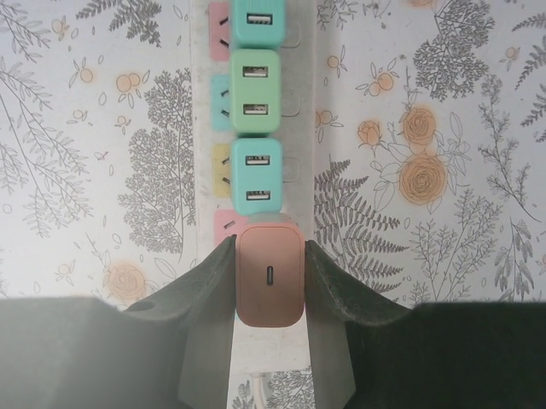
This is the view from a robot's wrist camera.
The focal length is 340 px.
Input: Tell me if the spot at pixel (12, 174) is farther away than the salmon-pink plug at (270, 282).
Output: yes
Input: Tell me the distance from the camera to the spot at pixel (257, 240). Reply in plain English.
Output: Roughly 5.3 inches from the viewpoint.
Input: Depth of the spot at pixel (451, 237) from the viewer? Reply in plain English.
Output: 10.7 inches from the camera.
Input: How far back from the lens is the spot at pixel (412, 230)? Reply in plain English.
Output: About 10.5 inches.
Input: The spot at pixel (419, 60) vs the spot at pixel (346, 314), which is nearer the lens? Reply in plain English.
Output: It's the spot at pixel (346, 314).
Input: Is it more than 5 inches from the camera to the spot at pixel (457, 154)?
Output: yes
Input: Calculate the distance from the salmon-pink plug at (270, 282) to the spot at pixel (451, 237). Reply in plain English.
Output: The distance is about 7.9 inches.
